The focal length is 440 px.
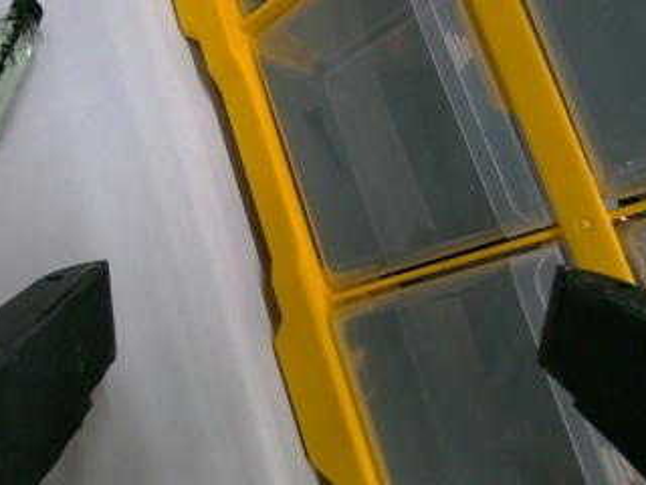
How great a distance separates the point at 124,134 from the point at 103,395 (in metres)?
0.085

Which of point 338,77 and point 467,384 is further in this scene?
point 338,77

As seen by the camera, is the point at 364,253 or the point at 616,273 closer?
the point at 616,273

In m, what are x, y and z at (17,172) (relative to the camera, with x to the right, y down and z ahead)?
(-0.082, -0.019, 0.109)

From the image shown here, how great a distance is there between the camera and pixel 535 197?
0.138m

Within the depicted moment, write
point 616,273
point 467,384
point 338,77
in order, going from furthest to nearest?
1. point 338,77
2. point 467,384
3. point 616,273

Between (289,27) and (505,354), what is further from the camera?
(289,27)

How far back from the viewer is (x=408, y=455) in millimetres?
162

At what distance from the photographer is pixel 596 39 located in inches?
5.25

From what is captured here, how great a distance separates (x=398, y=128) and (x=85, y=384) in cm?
12.8

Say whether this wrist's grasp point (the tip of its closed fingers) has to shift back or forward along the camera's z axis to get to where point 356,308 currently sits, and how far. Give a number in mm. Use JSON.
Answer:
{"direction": "forward", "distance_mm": 53}

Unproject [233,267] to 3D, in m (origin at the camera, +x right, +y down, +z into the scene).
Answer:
(-0.036, 0.010, 0.171)

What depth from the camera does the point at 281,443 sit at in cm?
16.3

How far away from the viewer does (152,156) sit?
152 millimetres

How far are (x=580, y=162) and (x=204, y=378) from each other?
13.3 cm

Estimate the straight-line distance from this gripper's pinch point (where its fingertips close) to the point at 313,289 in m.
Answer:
0.059

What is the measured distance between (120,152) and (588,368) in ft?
0.455

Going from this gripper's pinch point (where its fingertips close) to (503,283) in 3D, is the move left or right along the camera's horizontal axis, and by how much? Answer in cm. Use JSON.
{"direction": "right", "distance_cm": 5.7}

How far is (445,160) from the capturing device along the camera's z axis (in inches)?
5.96

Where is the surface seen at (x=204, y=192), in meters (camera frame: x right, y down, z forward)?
(-0.047, -0.020, 0.170)

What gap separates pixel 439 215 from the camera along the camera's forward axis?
15.4 centimetres

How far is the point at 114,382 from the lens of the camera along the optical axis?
115 mm

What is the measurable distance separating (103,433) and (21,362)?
0.065 metres

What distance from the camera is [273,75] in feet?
0.605

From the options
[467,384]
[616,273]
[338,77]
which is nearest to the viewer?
[616,273]

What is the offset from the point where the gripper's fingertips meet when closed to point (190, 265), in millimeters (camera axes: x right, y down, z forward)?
(-45, 2, 39)

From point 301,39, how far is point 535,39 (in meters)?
0.085
